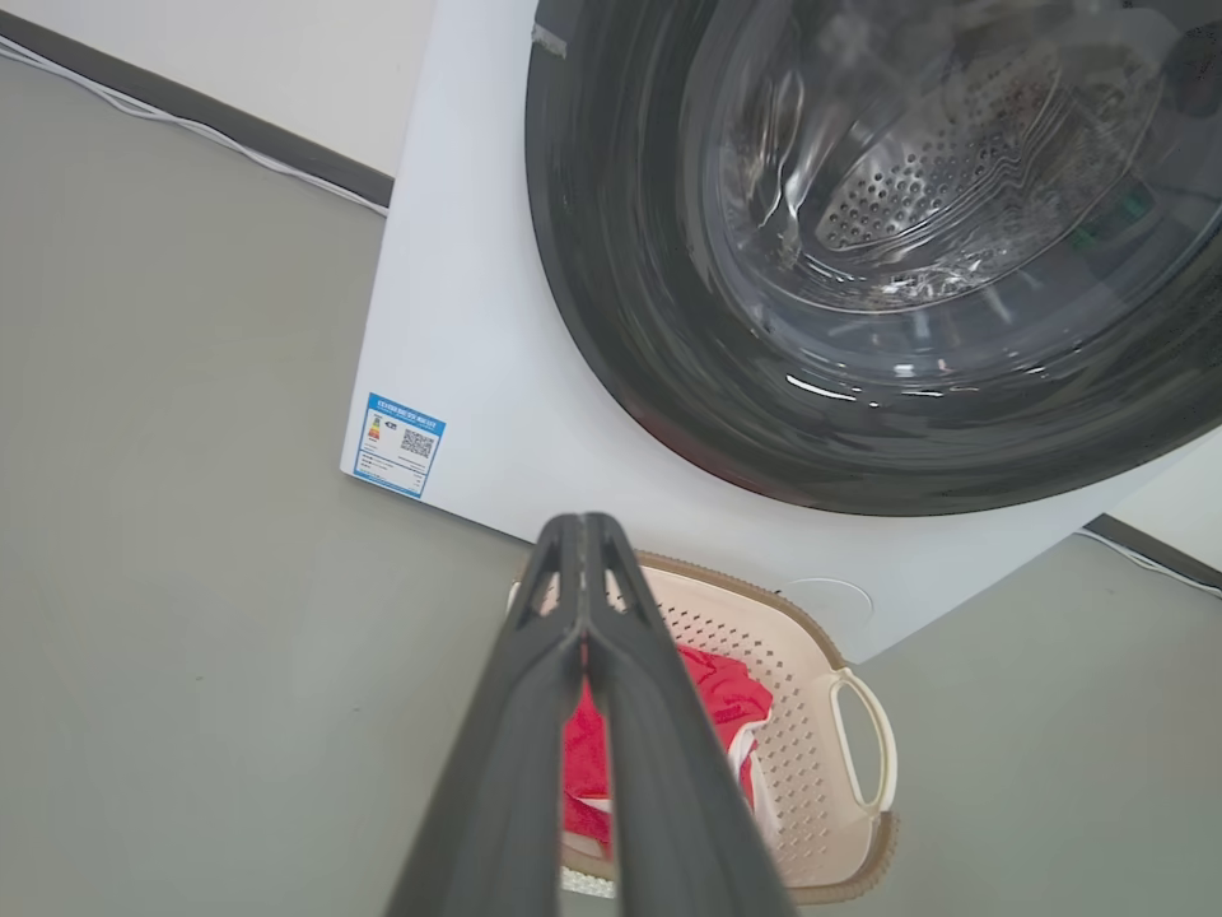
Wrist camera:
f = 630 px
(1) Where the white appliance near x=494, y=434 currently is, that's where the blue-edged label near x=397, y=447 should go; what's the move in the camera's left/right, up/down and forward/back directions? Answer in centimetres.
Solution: right 9.2 centimetres, up 1.1 centimetres and back 2.9 centimetres
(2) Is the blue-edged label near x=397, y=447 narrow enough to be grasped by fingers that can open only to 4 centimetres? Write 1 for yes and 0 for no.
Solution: 0
